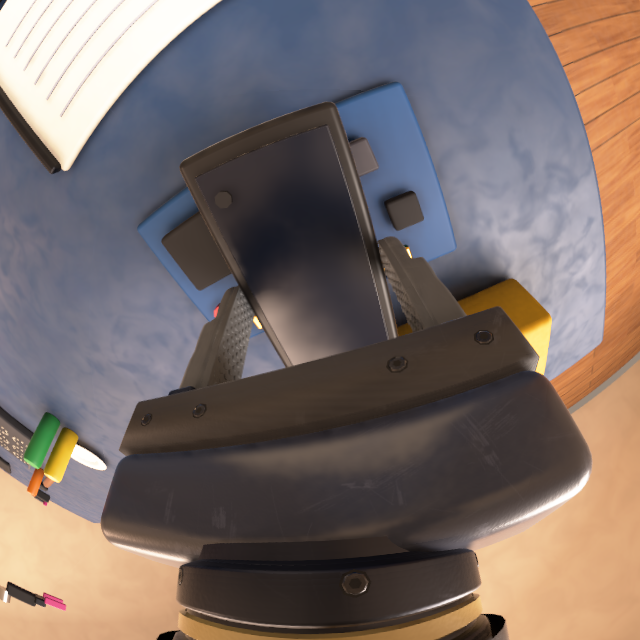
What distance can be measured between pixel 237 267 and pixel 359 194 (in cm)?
6.8

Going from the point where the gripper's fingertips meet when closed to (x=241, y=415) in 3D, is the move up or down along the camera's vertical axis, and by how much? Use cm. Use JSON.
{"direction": "down", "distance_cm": 4.5}

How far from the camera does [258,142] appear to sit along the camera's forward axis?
0.106m

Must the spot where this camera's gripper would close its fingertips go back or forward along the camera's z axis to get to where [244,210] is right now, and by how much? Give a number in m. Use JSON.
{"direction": "back", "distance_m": 0.033}

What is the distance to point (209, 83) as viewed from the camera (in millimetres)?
121

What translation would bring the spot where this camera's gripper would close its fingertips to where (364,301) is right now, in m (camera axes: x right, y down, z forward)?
(0.028, 0.013, 0.000)

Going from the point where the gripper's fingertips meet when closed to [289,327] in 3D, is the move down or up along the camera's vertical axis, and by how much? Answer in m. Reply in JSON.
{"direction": "down", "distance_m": 0.027}

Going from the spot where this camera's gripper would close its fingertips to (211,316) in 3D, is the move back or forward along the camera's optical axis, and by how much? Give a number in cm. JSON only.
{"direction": "forward", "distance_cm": 5.5}

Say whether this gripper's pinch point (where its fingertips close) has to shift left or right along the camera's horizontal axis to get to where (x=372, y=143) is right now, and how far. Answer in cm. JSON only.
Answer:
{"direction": "right", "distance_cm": 3.4}

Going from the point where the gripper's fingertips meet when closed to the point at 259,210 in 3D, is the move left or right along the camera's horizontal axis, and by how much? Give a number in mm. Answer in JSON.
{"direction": "left", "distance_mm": 23}

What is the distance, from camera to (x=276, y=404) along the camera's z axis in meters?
0.064

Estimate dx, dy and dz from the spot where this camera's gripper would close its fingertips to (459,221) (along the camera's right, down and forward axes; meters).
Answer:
(0.101, -0.046, 0.026)

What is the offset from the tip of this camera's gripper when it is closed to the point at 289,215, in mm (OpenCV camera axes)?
(-10, -24, -30)

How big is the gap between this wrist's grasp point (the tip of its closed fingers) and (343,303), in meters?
0.021

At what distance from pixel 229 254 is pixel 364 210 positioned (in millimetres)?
68

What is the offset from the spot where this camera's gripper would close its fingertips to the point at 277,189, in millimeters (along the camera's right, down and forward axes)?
(-14, -34, -37)

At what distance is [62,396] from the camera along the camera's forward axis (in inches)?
11.20

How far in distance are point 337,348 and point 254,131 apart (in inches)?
4.91

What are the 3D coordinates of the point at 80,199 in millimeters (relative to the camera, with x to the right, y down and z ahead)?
(-174, -87, 151)

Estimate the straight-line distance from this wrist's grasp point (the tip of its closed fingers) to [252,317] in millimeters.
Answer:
39
